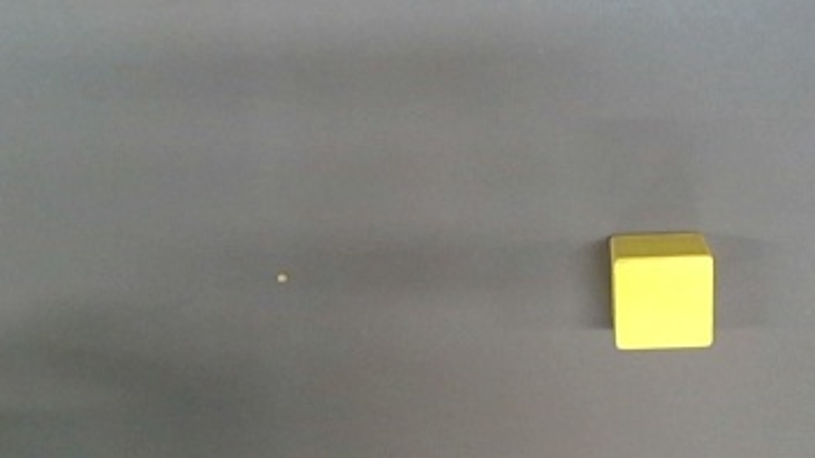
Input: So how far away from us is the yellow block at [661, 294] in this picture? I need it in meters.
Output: 0.457 meters
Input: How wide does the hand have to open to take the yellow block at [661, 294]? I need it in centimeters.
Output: 5.3 centimeters
